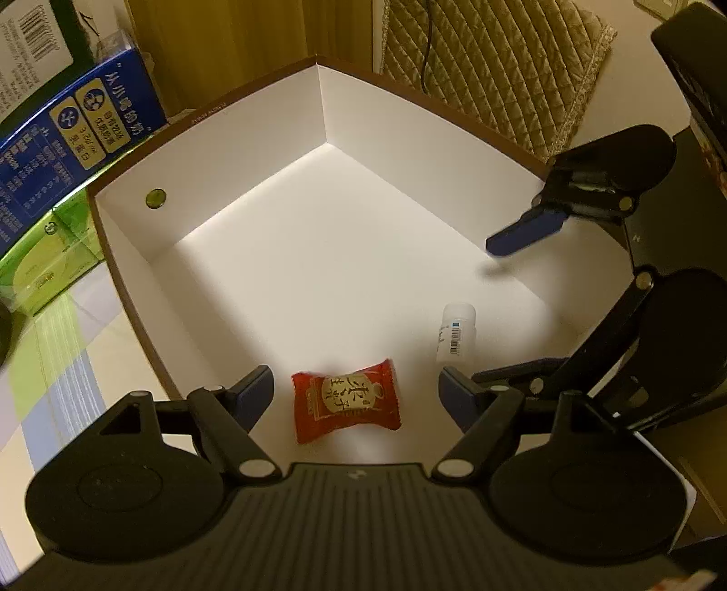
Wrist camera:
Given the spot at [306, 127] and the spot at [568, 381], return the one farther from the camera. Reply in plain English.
Of the two, the spot at [306, 127] and the spot at [568, 381], the farther is the spot at [306, 127].
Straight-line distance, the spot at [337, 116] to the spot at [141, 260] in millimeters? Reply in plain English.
The estimated distance from the spot at [141, 260] to the spot at [337, 116] is 244 mm.
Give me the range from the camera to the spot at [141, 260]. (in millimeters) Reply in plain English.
The camera depth at the spot at [141, 260] is 267 mm.
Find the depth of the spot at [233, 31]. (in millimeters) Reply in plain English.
The z-distance from the camera to the spot at [233, 31] is 413 mm.
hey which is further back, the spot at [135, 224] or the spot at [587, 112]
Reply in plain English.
When the spot at [135, 224] and the spot at [587, 112] are compared by camera distance, the farther is the spot at [587, 112].
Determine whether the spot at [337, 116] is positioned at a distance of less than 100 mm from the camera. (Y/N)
N
